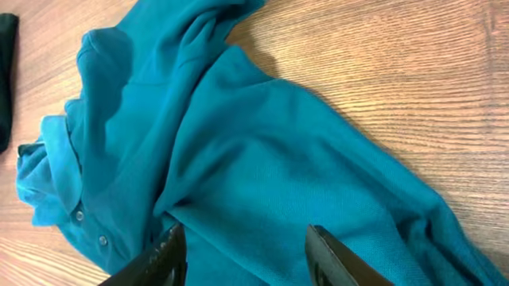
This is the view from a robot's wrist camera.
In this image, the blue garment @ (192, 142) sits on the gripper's left.
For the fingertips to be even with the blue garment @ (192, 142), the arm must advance 11.1 centimeters.
